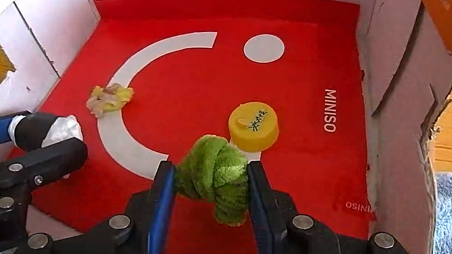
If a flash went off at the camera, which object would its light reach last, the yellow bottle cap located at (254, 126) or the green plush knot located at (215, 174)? the yellow bottle cap
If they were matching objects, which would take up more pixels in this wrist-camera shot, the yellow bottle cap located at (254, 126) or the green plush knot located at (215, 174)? the green plush knot
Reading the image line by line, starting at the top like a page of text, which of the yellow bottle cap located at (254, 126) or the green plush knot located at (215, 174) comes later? the green plush knot
